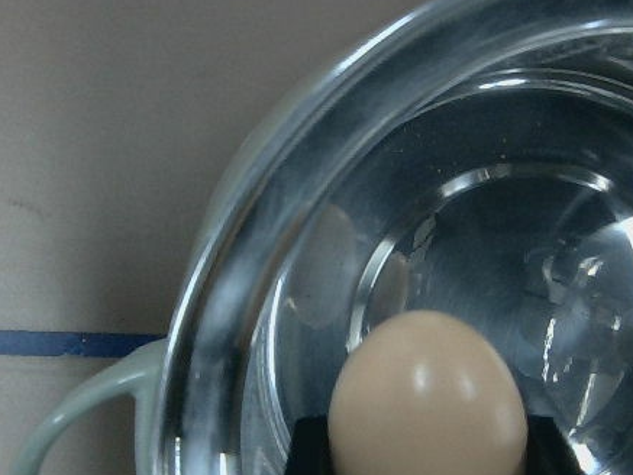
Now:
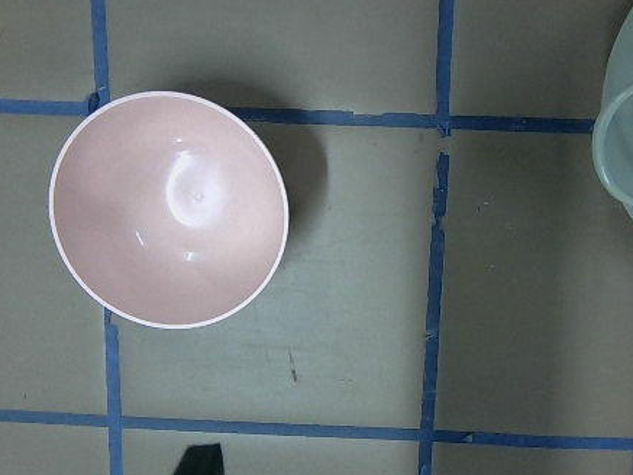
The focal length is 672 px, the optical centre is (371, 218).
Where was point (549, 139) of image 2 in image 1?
hidden
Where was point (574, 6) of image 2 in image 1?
[165, 151]
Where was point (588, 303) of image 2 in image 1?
out of view
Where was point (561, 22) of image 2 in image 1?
[143, 176]
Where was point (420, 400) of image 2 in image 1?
out of view
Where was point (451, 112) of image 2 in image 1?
out of view
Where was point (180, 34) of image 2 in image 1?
out of view
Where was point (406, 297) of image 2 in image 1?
out of view
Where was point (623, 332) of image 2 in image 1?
out of view
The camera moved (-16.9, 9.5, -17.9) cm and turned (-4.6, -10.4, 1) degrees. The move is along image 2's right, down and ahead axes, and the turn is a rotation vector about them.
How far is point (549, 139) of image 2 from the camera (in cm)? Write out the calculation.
Match in image 1: hidden, so can't triangulate
Estimated depth ~ 46.8 cm
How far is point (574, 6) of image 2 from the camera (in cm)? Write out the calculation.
Match in image 1: (165, 151)
Lens distortion: small
With the camera's turn undone = (165, 151) rotated by (4.6, 10.4, -1) degrees = (290, 102)
Shift in x = 290 - 574 = -284 px
Pixels from centre = 290 - 371 = -81 px
Depth = (focal length * move right - pixels from centre * move ahead) / shift = (672 * (-16.9) - (-81) * (-17.9)) / (-284) = (-11356.8 - 1449.9) / (-284) = -12806.7 / (-284) = 45.1 cm
